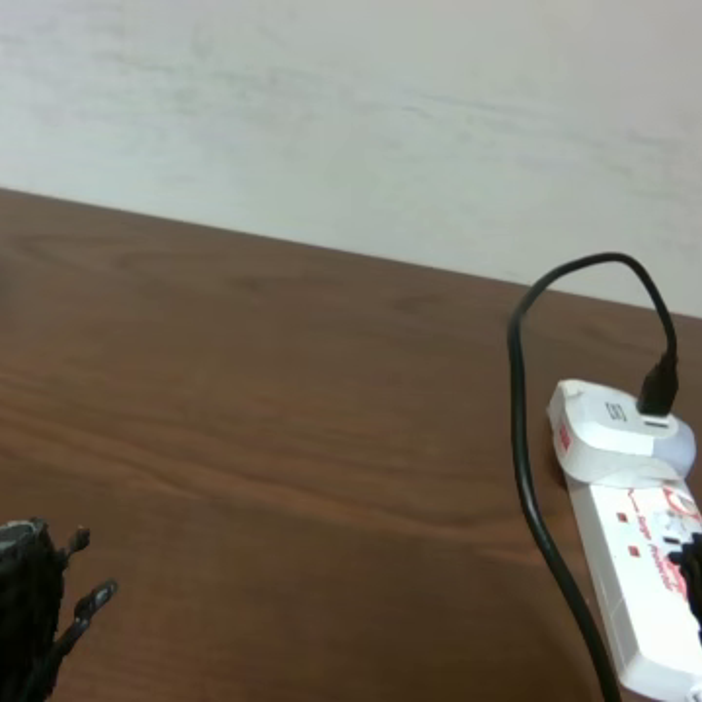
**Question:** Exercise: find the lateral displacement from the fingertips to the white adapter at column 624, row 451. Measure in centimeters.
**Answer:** Roughly 14.0 cm to the right.

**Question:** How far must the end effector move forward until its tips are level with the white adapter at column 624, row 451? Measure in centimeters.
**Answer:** 21.9 cm more.

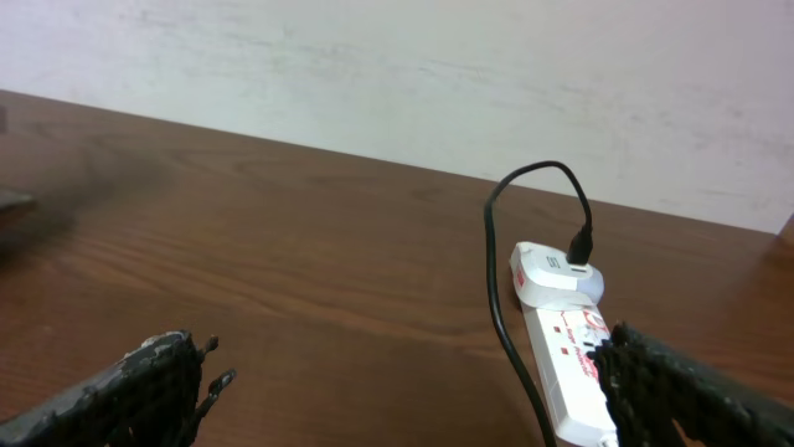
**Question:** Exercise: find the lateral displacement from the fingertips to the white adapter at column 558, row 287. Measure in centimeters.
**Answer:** Roughly 14.1 cm to the right.

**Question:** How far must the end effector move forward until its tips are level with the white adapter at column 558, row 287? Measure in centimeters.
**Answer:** 21.9 cm more.

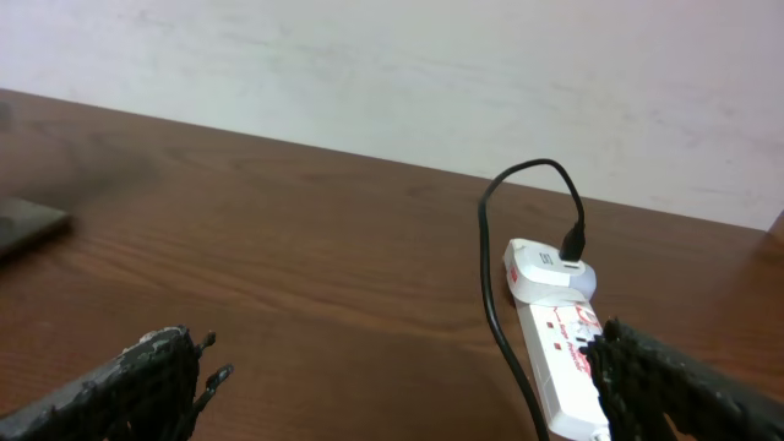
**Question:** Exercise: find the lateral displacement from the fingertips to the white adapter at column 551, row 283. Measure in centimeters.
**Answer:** Roughly 14.1 cm to the right.

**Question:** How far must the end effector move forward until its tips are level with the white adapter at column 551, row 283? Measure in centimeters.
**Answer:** 21.9 cm more.

